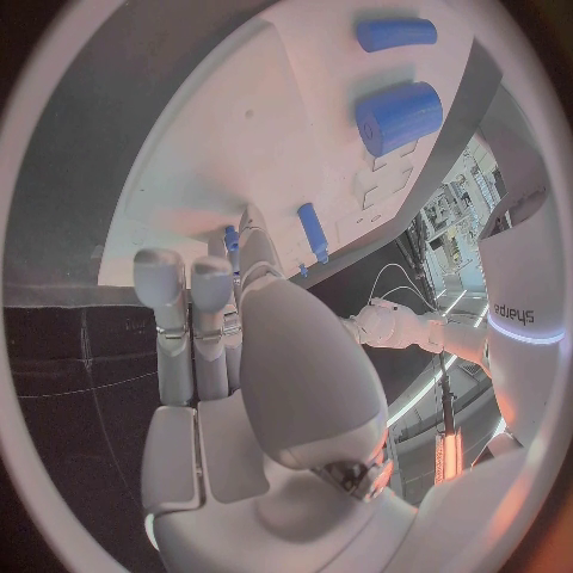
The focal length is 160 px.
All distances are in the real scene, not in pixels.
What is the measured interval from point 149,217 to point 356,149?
0.179 meters

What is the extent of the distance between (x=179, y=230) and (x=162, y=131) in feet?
0.252

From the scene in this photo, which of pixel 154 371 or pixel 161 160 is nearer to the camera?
pixel 161 160

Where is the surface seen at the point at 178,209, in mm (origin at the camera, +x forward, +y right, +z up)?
(102, -77, 47)

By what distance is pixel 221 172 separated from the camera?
9.5 cm

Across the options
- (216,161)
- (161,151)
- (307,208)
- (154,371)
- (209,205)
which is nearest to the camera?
(161,151)

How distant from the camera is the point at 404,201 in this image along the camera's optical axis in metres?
0.259

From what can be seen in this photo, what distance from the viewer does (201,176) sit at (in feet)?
0.296

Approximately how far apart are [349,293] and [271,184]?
736mm

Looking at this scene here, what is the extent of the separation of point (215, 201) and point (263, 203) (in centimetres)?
4.5

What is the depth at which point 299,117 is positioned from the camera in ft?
0.261

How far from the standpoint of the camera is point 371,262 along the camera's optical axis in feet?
2.391

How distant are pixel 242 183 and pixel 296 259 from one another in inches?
8.80

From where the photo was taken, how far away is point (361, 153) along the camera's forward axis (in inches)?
4.84

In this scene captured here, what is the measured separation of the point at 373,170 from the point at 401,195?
0.542 ft

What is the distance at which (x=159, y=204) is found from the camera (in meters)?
0.089

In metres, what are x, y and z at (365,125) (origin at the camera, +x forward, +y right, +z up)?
(0.082, 0.060, 0.091)

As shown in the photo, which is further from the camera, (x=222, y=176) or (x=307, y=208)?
(x=307, y=208)

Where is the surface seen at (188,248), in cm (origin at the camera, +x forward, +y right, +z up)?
(14.8, -9.5, 3.1)

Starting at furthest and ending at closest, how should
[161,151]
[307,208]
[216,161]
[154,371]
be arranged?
[154,371] → [307,208] → [216,161] → [161,151]

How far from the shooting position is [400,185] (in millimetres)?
153

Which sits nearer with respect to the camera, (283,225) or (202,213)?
(202,213)

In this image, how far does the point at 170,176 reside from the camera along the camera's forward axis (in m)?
0.077
